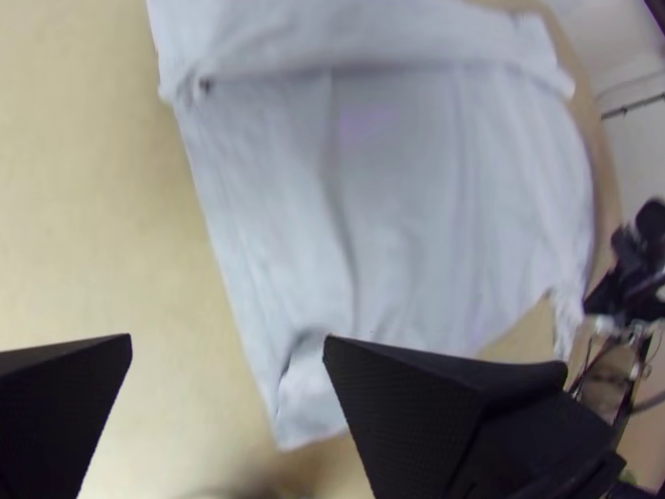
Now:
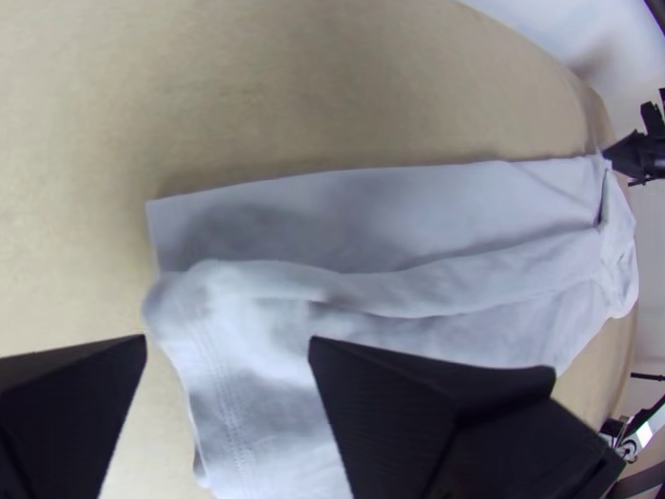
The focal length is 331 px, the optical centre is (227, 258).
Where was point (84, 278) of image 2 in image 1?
[106, 24]
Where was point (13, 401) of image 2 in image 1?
on the gripper
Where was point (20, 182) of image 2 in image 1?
out of view
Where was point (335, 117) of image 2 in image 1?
out of view
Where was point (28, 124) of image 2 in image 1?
out of view
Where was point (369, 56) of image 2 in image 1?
out of view
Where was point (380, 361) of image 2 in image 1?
on the gripper
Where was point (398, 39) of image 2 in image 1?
out of view
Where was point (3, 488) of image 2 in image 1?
on the gripper
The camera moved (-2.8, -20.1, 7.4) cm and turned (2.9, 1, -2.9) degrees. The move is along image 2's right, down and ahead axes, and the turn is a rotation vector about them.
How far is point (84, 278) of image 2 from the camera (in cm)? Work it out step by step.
In image 1: (106, 24)
Lens distortion: too large to triangulate
Depth ≈ 14.5 cm
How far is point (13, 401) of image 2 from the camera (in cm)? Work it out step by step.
In image 1: it moves with the camera, so can't triangulate
Depth ≈ 4.3 cm
